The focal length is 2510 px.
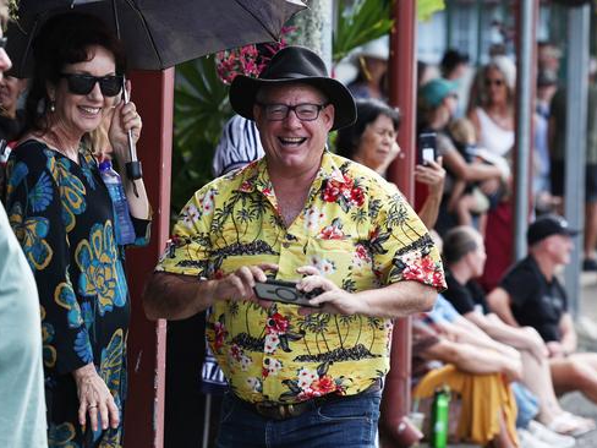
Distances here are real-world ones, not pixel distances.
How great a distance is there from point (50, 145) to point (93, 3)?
1096 mm

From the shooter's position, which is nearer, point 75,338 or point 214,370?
point 75,338

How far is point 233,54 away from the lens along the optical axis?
31.6 feet

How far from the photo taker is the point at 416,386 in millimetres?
12365

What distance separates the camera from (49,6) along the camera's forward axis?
7.10 meters

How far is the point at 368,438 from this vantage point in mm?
6920

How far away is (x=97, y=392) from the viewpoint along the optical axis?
259 inches

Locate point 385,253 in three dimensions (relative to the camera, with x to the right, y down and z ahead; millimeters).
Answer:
(237, 81, 6806)

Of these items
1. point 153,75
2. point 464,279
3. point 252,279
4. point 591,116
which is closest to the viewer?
point 252,279

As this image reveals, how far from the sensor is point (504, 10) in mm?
26142

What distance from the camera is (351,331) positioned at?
22.3ft

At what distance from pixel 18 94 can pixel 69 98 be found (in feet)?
3.71

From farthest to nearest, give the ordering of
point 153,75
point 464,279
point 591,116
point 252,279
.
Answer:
point 591,116, point 464,279, point 153,75, point 252,279

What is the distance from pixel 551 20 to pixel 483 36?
1.99m

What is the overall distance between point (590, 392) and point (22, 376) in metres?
9.26

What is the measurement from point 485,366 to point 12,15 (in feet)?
18.5

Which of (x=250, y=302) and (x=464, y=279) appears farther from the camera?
(x=464, y=279)

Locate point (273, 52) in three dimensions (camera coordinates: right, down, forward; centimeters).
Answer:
(-9, -64, 940)

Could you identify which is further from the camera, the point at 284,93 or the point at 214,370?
the point at 214,370

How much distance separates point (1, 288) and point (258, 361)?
5.80 feet

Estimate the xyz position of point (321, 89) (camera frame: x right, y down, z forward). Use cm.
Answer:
(6, -37, 699)

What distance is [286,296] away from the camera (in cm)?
632

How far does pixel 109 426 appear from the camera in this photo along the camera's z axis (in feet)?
22.1
